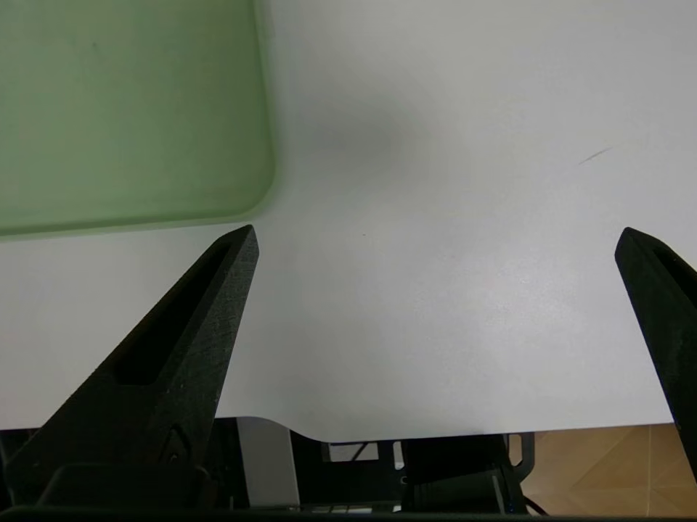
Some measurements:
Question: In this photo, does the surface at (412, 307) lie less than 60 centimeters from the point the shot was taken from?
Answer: Yes.

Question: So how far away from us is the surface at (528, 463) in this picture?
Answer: 41.4 centimeters.

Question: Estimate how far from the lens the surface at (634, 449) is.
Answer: 107.0 centimeters.

